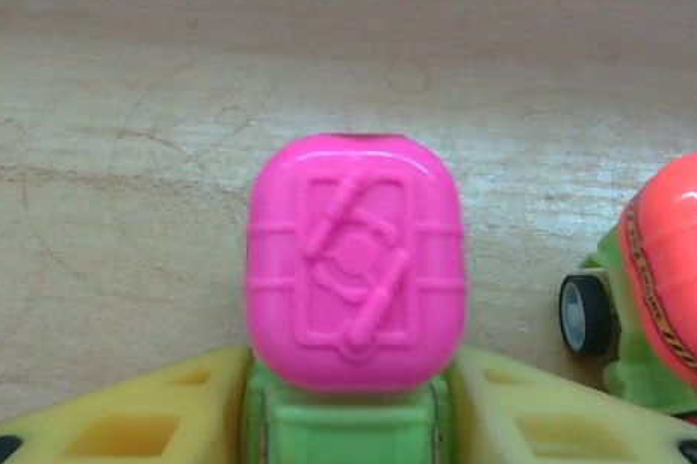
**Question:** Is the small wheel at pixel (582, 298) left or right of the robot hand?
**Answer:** Right, no doubt.

